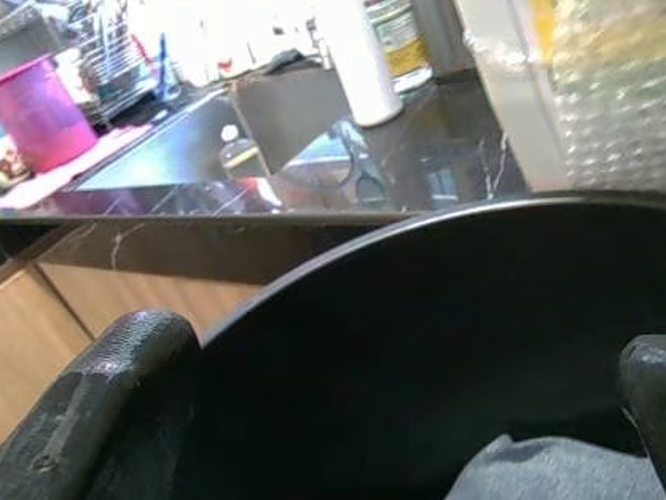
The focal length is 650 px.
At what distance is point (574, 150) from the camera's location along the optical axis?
0.750 ft

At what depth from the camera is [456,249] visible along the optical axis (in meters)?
0.274

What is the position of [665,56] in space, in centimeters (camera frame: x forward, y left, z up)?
(18.7, -9.7, 5.7)

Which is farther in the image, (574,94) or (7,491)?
(574,94)

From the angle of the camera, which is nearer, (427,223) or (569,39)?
(569,39)

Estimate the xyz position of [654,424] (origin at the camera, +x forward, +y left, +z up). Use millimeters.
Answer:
(88, -45, -25)

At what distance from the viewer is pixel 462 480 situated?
0.294 m

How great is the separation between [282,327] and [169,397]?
20.6cm

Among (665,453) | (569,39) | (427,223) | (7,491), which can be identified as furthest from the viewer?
(427,223)

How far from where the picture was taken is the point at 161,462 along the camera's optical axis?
0.080 meters

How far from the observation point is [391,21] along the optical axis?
0.814 metres

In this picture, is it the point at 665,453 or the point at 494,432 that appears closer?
the point at 665,453

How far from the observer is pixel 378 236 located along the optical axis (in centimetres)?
28.3

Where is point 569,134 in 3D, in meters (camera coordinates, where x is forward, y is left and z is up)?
(0.226, -0.084, 0.041)

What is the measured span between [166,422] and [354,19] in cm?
73.9

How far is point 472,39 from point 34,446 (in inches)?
8.97

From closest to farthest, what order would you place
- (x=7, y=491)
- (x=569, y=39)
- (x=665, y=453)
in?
1. (x=7, y=491)
2. (x=665, y=453)
3. (x=569, y=39)

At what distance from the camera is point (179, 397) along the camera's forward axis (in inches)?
3.52

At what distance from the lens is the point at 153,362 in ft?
0.270

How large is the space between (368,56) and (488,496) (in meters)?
0.605

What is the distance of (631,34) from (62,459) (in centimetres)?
19.0

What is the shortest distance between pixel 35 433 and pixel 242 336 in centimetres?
21.8

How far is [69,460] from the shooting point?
0.063 metres
